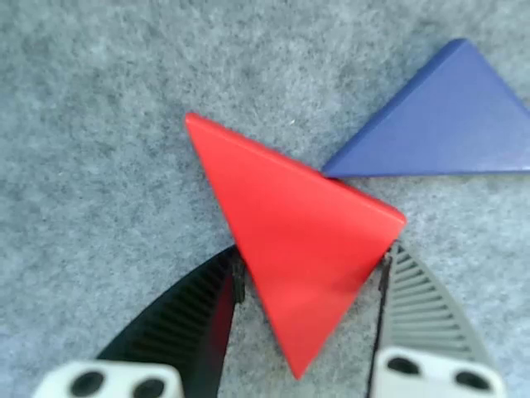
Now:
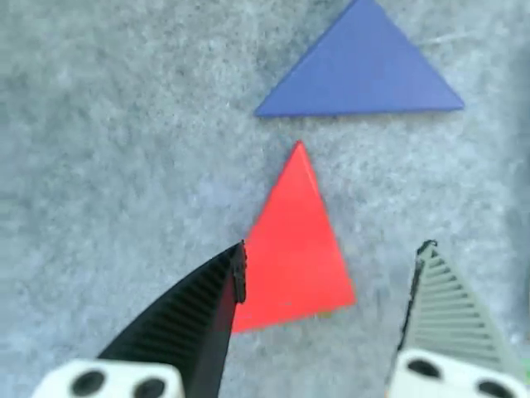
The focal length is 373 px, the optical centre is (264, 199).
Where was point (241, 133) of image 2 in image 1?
[300, 158]
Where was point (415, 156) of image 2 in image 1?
[490, 218]
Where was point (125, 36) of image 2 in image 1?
[187, 15]
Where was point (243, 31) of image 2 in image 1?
[332, 40]
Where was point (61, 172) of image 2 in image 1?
[68, 165]
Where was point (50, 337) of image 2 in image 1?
[12, 356]
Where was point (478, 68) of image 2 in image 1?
out of view
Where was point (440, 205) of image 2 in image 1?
[504, 275]
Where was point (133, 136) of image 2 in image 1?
[169, 138]
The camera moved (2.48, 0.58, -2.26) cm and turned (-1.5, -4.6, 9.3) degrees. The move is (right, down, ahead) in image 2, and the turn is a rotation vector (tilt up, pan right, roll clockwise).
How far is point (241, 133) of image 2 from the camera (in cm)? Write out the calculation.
Same point in image 1: (300, 158)
Lens distortion: small
Corrected for the turn = (300, 158) rotated by (1.5, 4.6, -9.3) degrees = (323, 140)
Disparity in x = 323 − 241 = 82 px
Pixels from centre = 323 − 264 = 59 px
Depth = (focal length × move right − pixels from centre × move ahead) ÷ disparity = (373 × 2.48 − 59 × (-2.26)) ÷ 82 = (925.04 − (-133.34)) ÷ 82 = 1058.38 ÷ 82 = 12.9 cm
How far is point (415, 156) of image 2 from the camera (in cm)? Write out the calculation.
Same point in image 1: (490, 218)
Lens distortion: small
Corrected for the turn = (490, 218) rotated by (1.5, 4.6, -9.3) degrees = (532, 168)
Disparity in x = 532 − 415 = 117 px
Pixels from centre = 532 − 264 = 268 px
Depth = (focal length × move right − pixels from centre × move ahead) ÷ disparity = (373 × 2.48 − 268 × (-2.26)) ÷ 117 = (925.04 − (-605.68)) ÷ 117 = 1530.72 ÷ 117 = 13.1 cm
